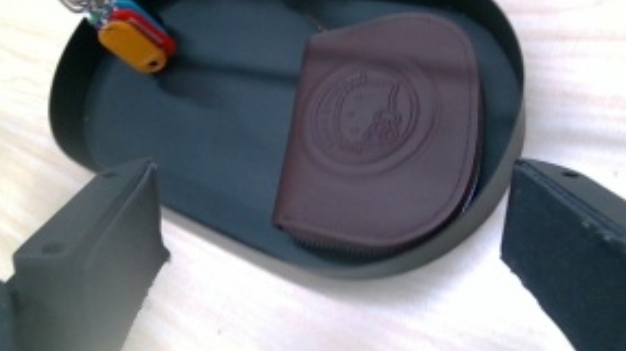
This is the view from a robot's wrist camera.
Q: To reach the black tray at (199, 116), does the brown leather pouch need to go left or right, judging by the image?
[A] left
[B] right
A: A
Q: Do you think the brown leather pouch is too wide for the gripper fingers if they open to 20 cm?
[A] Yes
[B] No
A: B
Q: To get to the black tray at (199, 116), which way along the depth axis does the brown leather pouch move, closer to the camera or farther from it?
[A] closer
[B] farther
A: B
